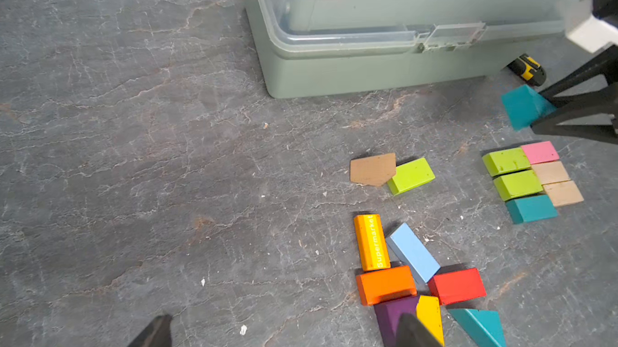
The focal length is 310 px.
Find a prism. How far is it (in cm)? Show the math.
Position in the image: (525, 106)
Edge pixels: (517, 88), (535, 120)
Span in the image = sqrt((535 - 517)^2 + (120 - 88)^2) = 37 px
Physical span ≈ 3.8 cm
Depth = focal length * physical span / span in the image = 310 * 3.8 / 37 = 31.8 cm
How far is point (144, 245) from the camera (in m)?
0.32
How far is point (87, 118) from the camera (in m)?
0.36
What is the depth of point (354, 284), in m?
0.34
